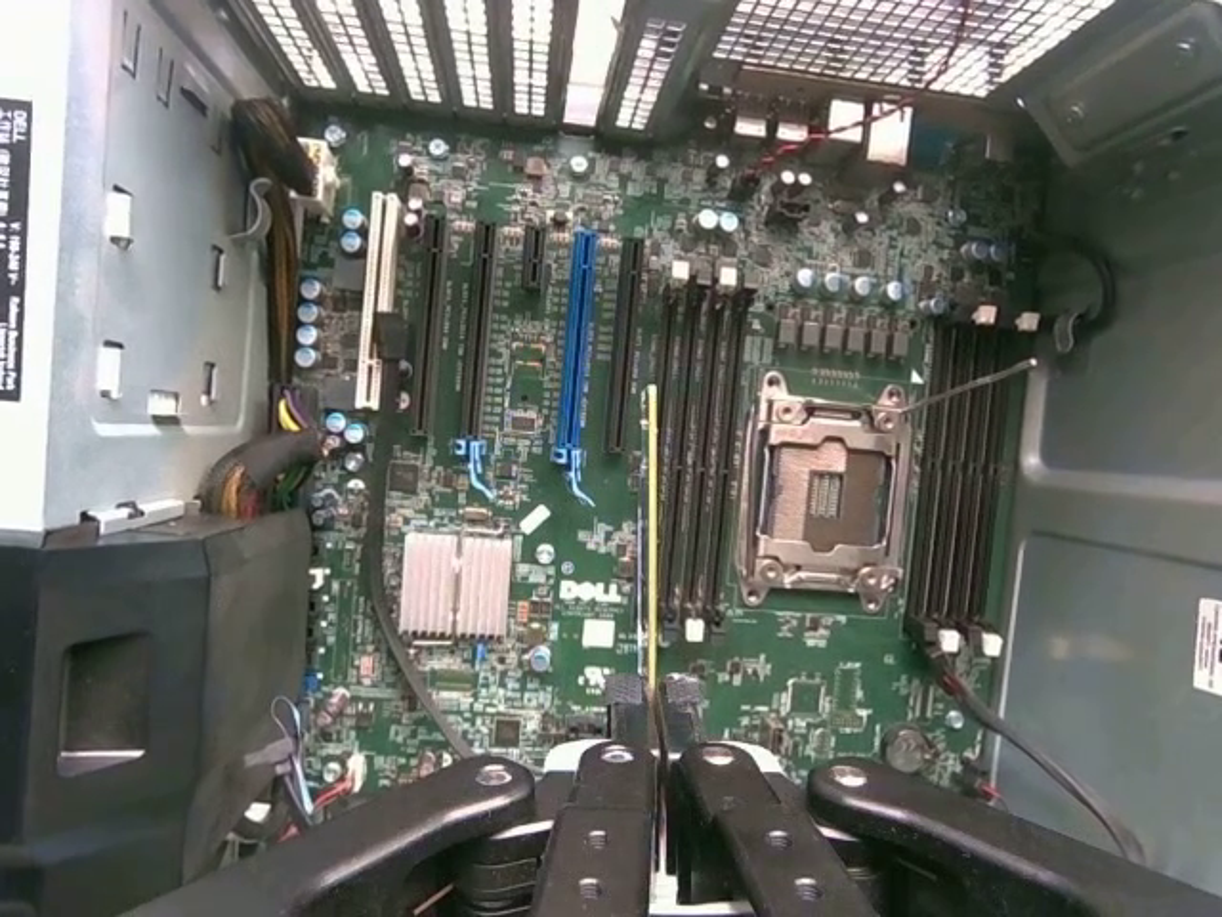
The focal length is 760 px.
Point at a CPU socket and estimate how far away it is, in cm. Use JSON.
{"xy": [825, 467], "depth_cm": 33.1}
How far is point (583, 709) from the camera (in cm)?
32.7
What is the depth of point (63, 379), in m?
0.17
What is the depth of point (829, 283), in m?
0.33
